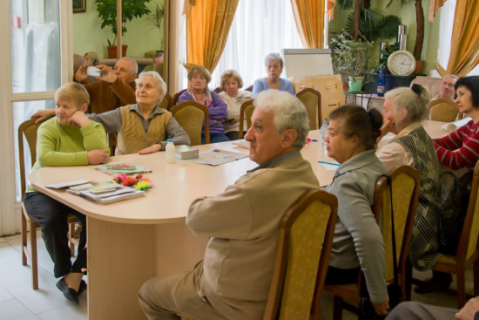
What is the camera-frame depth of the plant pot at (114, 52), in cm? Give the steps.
Edges: (107, 48), (128, 46)
Physical size across the view ≈ 19.2 cm
Apparent size = √((128 − 107)² + (48 − 46)²) = 21 px
Focal length ≈ 520 px
Distance = focal length × physical size ÷ apparent size = 520 × 19.2 ÷ 21 = 475.4 cm
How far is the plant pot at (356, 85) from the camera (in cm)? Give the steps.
Edges: (356, 76), (356, 92)
Physical size across the view ≈ 22.6 cm
Apparent size = 92 − 76 = 16 px
Distance = focal length × physical size ÷ apparent size = 520 × 22.6 ÷ 16 = 734.5 cm
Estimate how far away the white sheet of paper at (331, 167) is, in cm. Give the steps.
Edges: (320, 164), (339, 164)
Physical size across the view ≈ 11.2 cm
Apparent size = 339 − 320 = 19 px
Distance = focal length × physical size ÷ apparent size = 520 × 11.2 ÷ 19 = 306.5 cm
